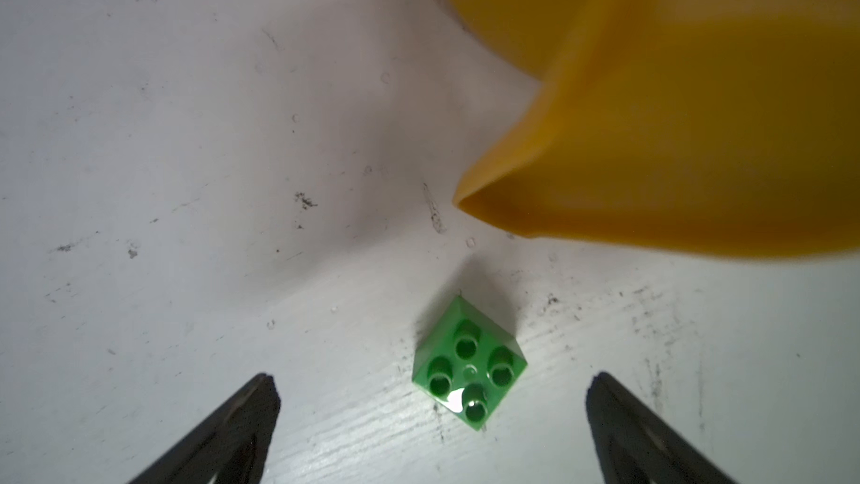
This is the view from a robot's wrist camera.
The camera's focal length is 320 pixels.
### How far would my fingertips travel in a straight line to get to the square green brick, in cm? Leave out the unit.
2.3

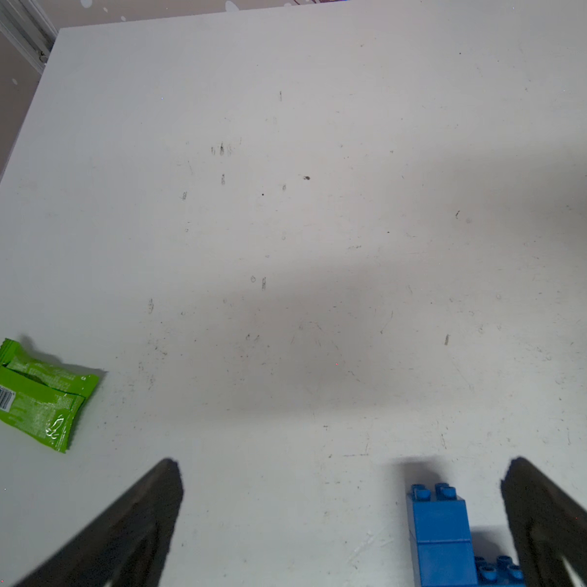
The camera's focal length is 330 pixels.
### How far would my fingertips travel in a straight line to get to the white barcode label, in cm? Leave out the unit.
29.7

